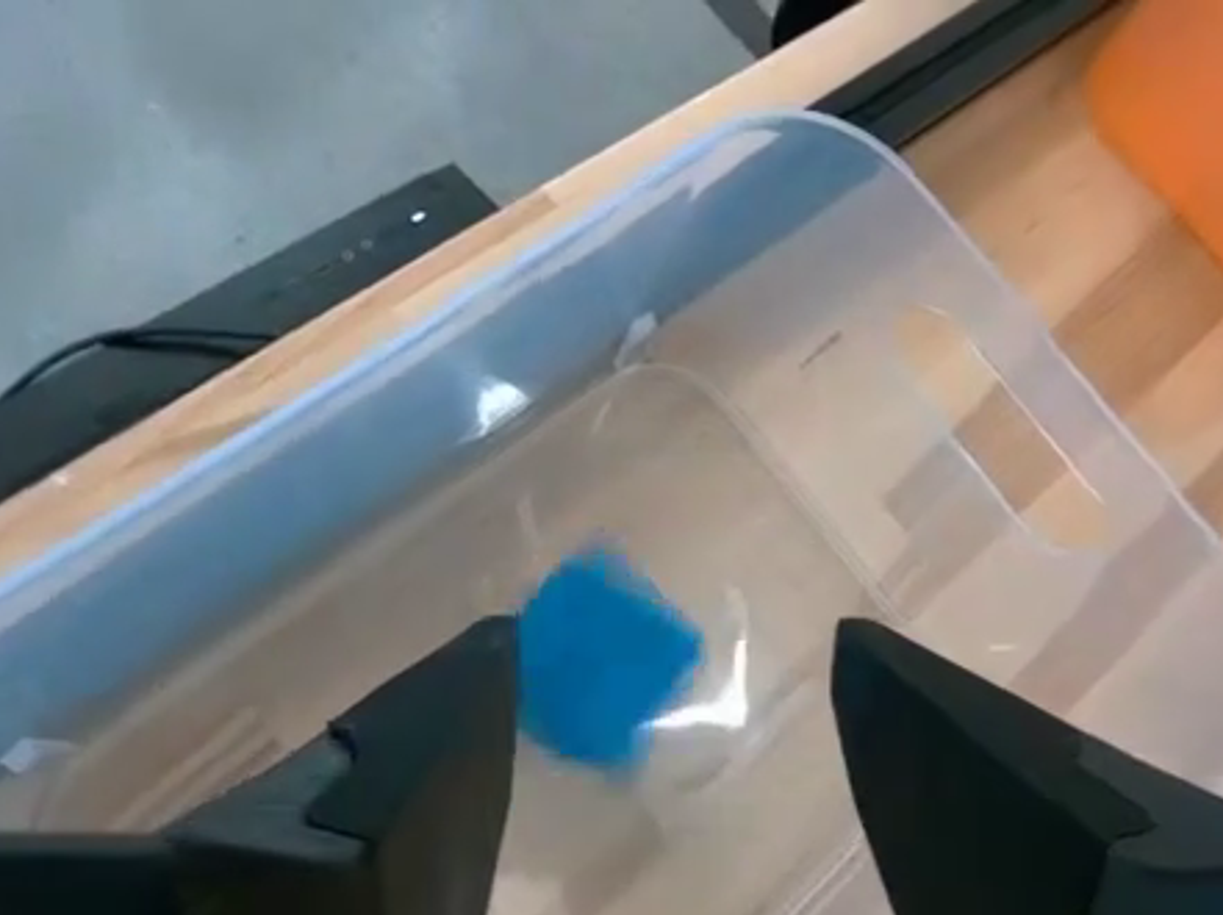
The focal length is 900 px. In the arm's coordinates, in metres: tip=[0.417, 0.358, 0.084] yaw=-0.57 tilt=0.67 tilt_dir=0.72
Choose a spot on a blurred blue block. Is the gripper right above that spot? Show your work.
Blurred blue block: at (605, 652)
Spot straight below the gripper: (611, 697)
Gap right in the picture ~ -0.001 m
Gap up in the picture ~ 0.008 m
Picture right, in the arm's axes = (cos(yaw), sin(yaw)) = (cos(-0.57), sin(-0.57)) = (0.842, -0.540)
Picture up, in the arm's axes = (-sin(yaw), cos(yaw)) = (0.540, 0.842)
Move = gap right * picture right + gap up * picture up = -0.001 * (0.842, -0.540) + 0.008 * (0.540, 0.842) = (0.003, 0.007) m
Goal = tip + move = (0.417, 0.358) + (0.003, 0.007) = (0.420, 0.365) m
Length of the move = sqrt(0.003**2 + 0.007**2) = 0.008 m
Lined up (within 0.02 m)? 0.008 < 0.02, so yes
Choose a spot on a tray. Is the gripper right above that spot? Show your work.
Tray: at (1021, 555)
Spot straight below the gripper: (611, 697)
Gap right in the picture ~ 0.116 m
Gap up in the picture ~ 0.041 m
Picture right, in the arm's axes = (cos(yaw), sin(yaw)) = (cos(-0.57), sin(-0.57)) = (0.842, -0.540)
Picture up, in the arm's axes = (-sin(yaw), cos(yaw)) = (0.540, 0.842)
Move = gap right * picture right + gap up * picture up = 0.116 * (0.842, -0.540) + 0.041 * (0.540, 0.842) = (0.120, -0.028) m
Goal = tip + move = (0.417, 0.358) + (0.120, -0.028) = (0.537, 0.330) m
Length of the move = sqrt(0.120**2 + (-0.028)**2) = 0.123 m
Lined up (within 0.02 m)? 0.123 >= 0.02, so no
